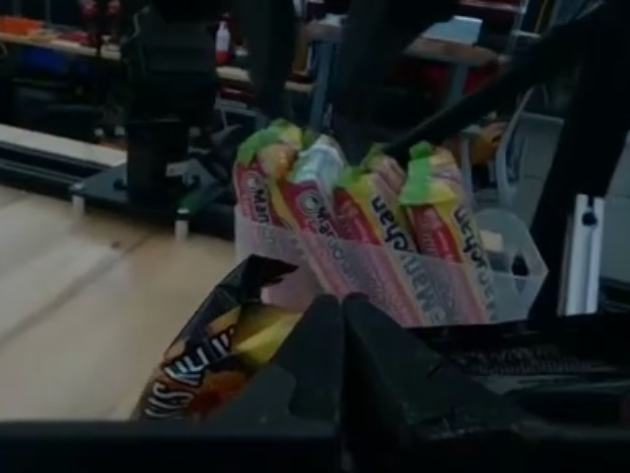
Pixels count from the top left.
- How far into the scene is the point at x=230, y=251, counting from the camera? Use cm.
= 46.5
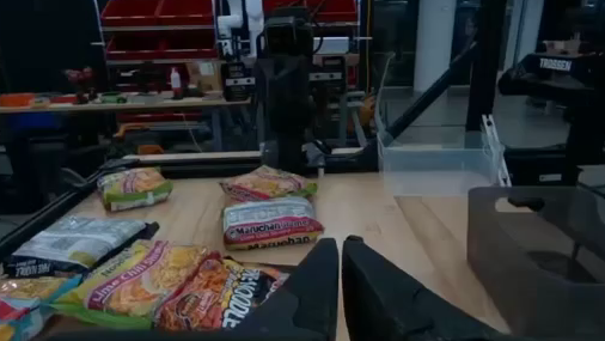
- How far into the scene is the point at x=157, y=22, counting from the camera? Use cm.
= 350.2
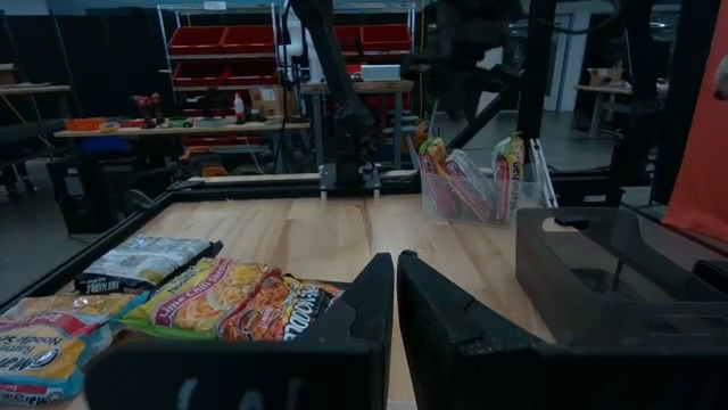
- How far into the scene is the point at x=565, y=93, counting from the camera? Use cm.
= 459.5
